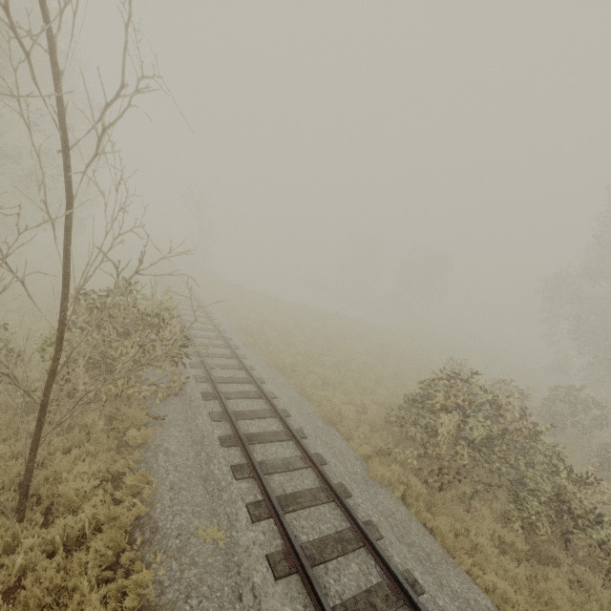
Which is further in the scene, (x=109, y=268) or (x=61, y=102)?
(x=109, y=268)

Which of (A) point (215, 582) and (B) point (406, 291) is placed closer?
(A) point (215, 582)

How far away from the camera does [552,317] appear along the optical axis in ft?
96.7

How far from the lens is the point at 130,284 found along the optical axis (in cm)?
748

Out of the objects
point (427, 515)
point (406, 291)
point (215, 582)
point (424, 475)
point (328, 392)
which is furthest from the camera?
point (406, 291)

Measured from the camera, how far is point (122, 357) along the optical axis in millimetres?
7211

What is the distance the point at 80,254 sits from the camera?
2438 cm

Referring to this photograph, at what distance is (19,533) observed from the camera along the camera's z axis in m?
4.78

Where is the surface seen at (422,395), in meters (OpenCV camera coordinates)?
(3.91, 3.02, 10.22)

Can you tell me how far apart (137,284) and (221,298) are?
14845 mm

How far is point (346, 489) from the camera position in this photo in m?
7.17

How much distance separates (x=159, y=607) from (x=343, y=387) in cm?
1004

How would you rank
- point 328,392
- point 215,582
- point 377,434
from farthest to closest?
1. point 328,392
2. point 377,434
3. point 215,582

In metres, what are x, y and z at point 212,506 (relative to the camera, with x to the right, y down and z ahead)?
(-1.81, 3.91, 5.95)

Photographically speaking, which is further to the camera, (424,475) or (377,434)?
(377,434)

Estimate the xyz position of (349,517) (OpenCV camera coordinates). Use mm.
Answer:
(924, 4422, 6359)

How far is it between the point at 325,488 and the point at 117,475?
450cm

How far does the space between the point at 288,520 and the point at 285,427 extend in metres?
2.95

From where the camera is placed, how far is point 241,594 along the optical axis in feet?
15.2

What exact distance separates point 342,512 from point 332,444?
2636mm

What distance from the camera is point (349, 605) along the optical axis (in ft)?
15.6

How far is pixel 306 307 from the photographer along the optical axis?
2991 centimetres

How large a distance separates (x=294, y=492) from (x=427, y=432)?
5.00 meters
